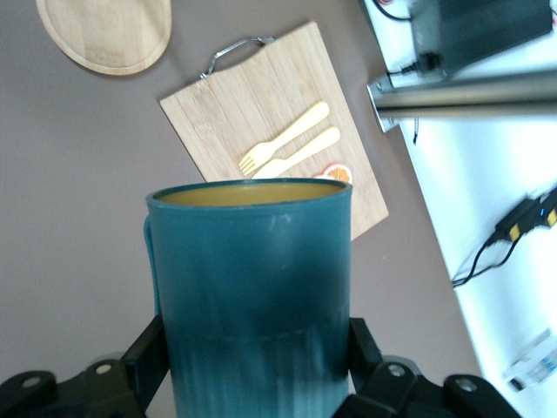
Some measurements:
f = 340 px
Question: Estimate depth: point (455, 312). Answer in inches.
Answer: Roughly 29.2 inches.

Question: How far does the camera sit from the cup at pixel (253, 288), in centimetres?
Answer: 9.9 centimetres.

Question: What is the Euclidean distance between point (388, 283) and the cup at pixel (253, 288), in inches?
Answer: roughly 23.6 inches

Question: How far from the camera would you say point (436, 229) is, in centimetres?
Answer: 66.5 centimetres, roughly.

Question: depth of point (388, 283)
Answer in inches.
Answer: Around 25.5 inches.

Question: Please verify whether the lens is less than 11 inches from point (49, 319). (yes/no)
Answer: no

